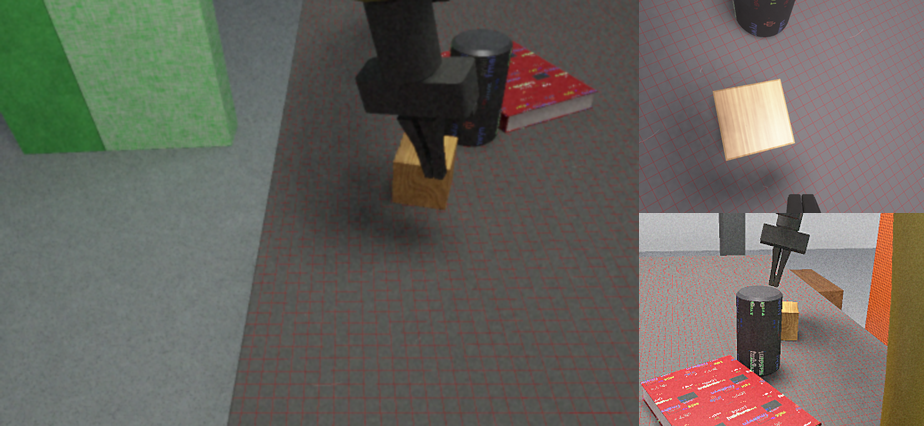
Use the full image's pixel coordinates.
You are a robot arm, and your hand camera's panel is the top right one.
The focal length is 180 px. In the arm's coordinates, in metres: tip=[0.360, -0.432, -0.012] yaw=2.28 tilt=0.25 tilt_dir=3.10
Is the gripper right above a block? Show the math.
Block: at (753, 119)
Going straight down, the gripper lands at: (784, 174)
Gap right in the picture ≈ -0.034 m
Gap up in the picture ≈ 0.060 m
Picture right, in the arm's axes = (cos(yaw), sin(yaw)) = (cos(2.28), sin(2.28)) = (-0.651, 0.759)
Picture up, in the arm's axes = (-sin(yaw), cos(yaw)) = (-0.759, -0.651)
Move = gap right × picture right + gap up × picture up = -0.034 × (-0.651, 0.759) + 0.060 × (-0.759, -0.651) = (-0.023, -0.065) m
New position = tip + move = (0.360, -0.432) + (-0.023, -0.065) = (0.337, -0.497) m
Length of the move = √((-0.023)² + (-0.065)²) = 0.069 m
Lined up (within 0.02 m)? 0.069 ≥ 0.02, so no
